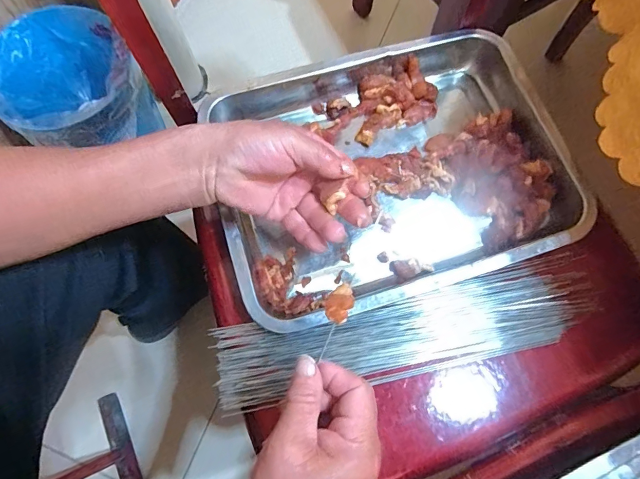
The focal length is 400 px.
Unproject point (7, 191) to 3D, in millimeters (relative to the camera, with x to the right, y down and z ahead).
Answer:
(-215, -33, 273)

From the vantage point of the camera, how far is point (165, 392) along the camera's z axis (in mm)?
765

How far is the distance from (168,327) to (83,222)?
500mm

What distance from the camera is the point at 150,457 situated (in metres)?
0.727

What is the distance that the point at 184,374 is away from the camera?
77.4 cm

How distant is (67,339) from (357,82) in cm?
41.2

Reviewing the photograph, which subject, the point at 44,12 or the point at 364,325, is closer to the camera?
the point at 364,325

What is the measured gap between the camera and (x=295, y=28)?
113.3 cm

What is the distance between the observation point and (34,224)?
0.936 ft

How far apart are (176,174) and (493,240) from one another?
0.310 meters

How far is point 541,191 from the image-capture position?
1.346 feet

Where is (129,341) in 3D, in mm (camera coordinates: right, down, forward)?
(-374, 201, 776)

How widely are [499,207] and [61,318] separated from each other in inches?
17.79

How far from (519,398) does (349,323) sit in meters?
0.178

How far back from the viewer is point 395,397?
1.196 feet

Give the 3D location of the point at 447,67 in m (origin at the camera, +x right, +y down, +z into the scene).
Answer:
(0.153, -0.208, 0.477)

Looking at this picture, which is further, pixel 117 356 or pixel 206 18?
pixel 206 18

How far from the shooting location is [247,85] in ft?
1.363

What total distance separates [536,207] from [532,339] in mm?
133

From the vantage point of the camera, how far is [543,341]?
0.382 metres

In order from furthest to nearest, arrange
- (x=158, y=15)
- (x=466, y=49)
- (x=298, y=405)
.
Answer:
(x=158, y=15), (x=466, y=49), (x=298, y=405)

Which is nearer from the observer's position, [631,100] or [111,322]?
[631,100]

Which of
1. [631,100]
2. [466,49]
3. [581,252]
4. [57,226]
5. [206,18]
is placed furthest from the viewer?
[206,18]
